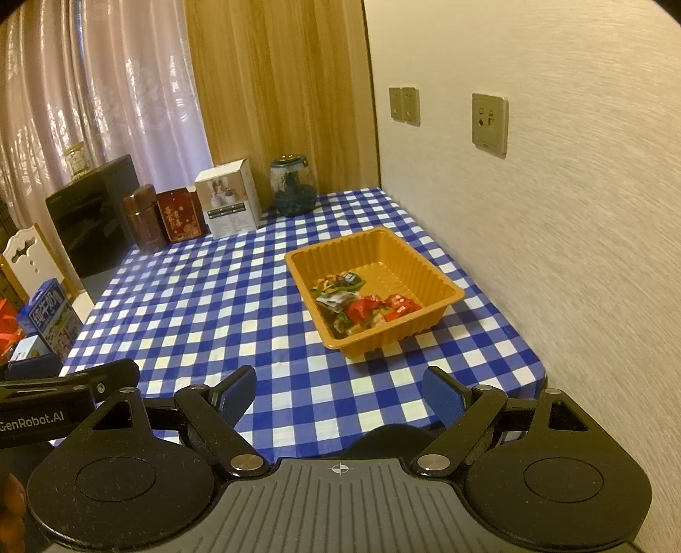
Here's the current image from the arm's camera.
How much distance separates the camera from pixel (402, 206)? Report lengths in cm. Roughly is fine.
86

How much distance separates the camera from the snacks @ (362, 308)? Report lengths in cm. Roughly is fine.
47

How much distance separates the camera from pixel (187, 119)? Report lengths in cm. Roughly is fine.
136

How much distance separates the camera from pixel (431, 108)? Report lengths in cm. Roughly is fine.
53

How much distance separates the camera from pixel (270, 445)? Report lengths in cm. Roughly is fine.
35

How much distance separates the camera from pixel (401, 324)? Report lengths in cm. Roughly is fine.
40

